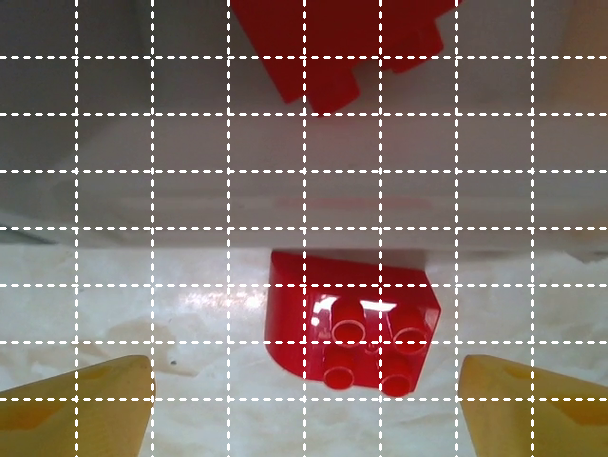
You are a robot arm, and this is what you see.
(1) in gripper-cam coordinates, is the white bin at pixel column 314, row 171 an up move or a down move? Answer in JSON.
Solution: {"answer": "up"}
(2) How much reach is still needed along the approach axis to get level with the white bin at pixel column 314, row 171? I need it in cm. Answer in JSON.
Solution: {"answer_cm": 2.7}
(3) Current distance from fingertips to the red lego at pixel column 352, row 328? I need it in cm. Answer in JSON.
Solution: {"answer_cm": 1.7}
